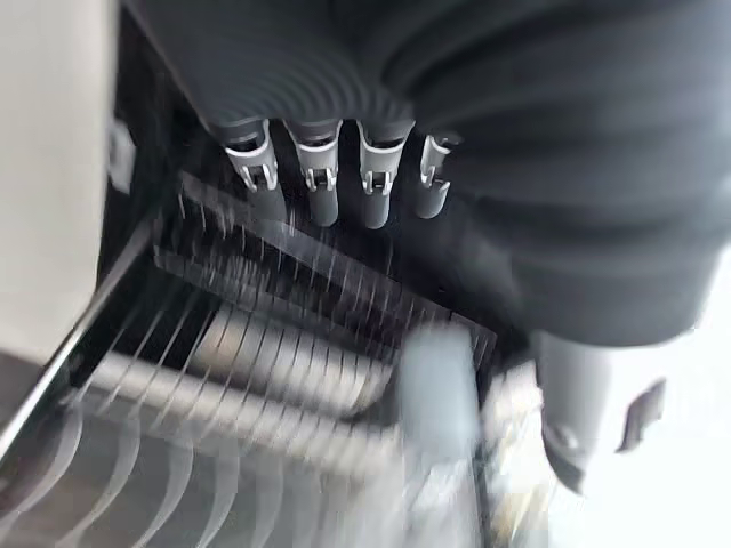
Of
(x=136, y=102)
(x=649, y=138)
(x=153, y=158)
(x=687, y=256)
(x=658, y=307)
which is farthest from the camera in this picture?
(x=153, y=158)

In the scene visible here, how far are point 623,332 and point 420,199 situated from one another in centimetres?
9.7

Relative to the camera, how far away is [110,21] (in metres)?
0.240

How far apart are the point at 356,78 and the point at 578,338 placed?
0.320ft

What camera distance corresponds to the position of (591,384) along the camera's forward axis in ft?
0.414

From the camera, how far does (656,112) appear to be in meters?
0.042

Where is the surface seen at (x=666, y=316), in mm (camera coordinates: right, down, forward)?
(77, 6, 94)

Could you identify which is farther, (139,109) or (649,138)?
(139,109)

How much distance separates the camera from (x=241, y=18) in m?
0.052

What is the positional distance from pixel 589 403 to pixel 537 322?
0.047 m

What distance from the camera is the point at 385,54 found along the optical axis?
0.053 metres

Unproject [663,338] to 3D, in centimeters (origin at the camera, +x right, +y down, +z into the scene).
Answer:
(8.2, 1.2, 10.1)

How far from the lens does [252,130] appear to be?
0.330 feet

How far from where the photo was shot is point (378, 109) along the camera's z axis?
0.067m

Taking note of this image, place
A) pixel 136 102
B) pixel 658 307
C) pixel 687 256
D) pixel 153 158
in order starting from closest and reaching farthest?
pixel 687 256 → pixel 658 307 → pixel 136 102 → pixel 153 158

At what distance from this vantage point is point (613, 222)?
0.180ft

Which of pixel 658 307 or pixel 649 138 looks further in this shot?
pixel 658 307

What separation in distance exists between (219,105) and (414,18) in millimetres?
46

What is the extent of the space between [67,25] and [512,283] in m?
0.432

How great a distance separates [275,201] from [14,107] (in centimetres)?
30.8

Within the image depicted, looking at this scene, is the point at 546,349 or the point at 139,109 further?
the point at 139,109

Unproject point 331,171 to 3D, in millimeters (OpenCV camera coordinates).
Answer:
(-16, -49, 140)

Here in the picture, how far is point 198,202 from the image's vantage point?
1.151ft
